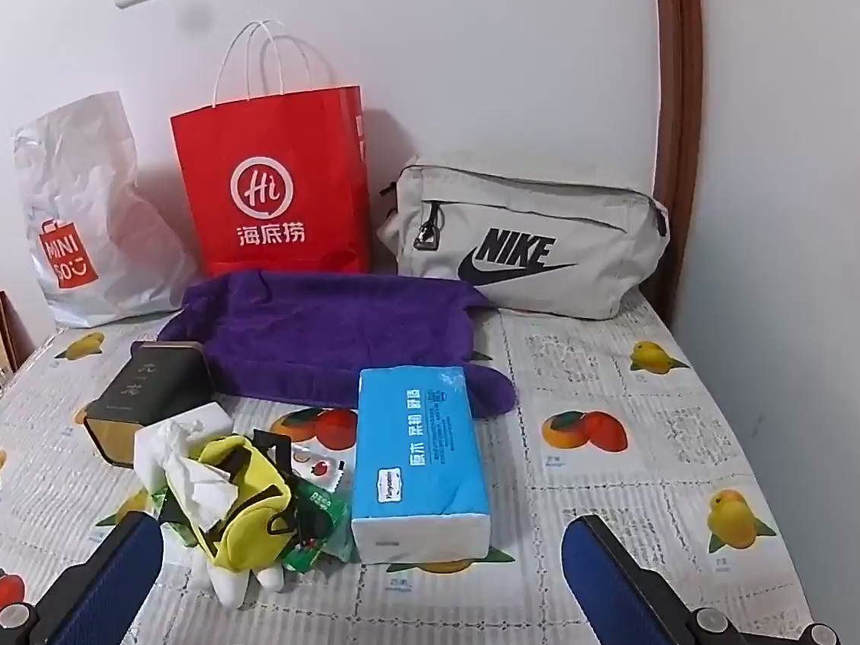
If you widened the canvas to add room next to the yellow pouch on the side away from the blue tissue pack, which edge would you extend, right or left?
left

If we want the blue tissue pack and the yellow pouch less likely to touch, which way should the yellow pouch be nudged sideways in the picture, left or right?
left

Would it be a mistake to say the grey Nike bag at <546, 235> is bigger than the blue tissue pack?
no

